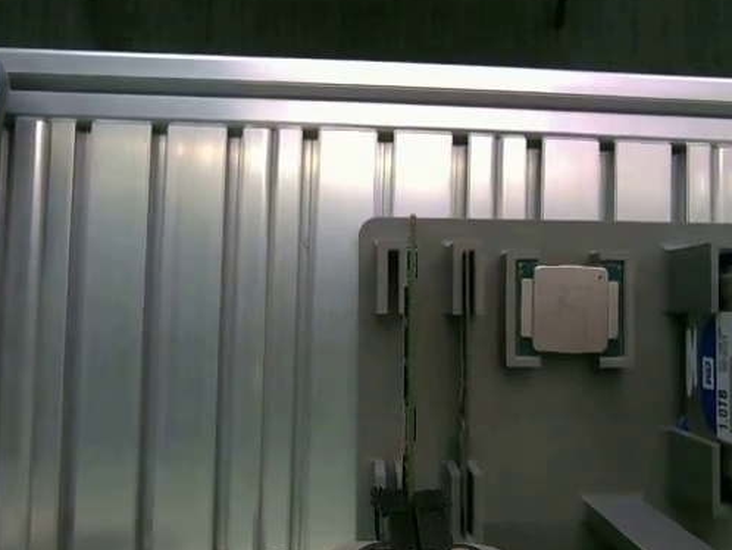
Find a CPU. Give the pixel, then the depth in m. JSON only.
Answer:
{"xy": [572, 308], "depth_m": 0.284}

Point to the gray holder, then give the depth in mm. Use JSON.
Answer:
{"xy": [559, 446], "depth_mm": 293}

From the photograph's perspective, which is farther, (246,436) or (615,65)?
(615,65)

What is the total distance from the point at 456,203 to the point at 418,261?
0.04m

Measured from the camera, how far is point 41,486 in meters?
0.30

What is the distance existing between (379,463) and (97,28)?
1.20 m

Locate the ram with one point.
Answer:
(412, 374)

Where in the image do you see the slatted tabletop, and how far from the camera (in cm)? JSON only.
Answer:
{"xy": [178, 374], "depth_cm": 29.9}

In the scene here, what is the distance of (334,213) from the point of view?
1.001ft

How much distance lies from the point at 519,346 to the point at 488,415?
0.129 feet

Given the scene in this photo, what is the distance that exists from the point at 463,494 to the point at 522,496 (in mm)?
39

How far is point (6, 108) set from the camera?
0.31 metres

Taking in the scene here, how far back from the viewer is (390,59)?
1.18 metres

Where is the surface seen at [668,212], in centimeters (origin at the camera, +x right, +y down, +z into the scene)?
(16.3, -3.4, 30.8)

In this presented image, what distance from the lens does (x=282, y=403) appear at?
0.30 metres

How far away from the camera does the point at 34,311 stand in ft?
0.99

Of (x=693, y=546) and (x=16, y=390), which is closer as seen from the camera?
(x=693, y=546)

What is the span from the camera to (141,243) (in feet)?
0.99

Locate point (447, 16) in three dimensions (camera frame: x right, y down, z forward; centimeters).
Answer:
(16.8, -53.0, 119.4)

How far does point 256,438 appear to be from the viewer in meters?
0.30

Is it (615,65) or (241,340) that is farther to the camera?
(615,65)
